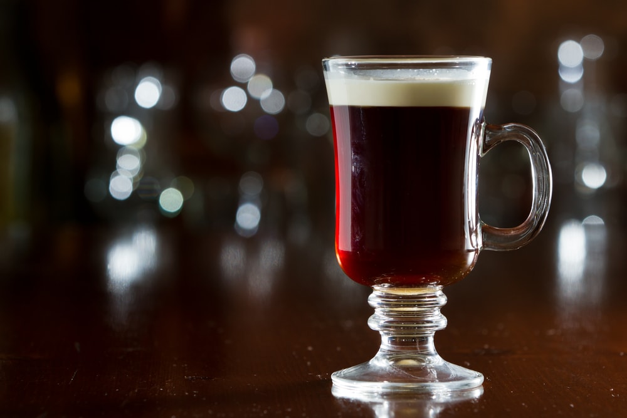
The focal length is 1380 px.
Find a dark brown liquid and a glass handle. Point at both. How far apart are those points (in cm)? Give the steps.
Dark brown liquid: pixel (405, 193), depth ≈ 60.4 cm
Glass handle: pixel (539, 187), depth ≈ 62.3 cm
Gap in the image plane ≈ 6.2 cm
Depth gap = 62.3 - 60.4 = 1.9 cm
Distance = sqrt(gap in the image plane^2 + depth gap^2) = sqrt(6.2^2 + 1.9^2) = 6.5 cm
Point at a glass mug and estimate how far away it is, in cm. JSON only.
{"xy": [415, 202], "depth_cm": 60.4}
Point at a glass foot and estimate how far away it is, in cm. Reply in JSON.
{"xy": [406, 348], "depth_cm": 60.0}
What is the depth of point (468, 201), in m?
0.62
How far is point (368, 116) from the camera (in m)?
0.60
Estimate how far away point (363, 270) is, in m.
0.61
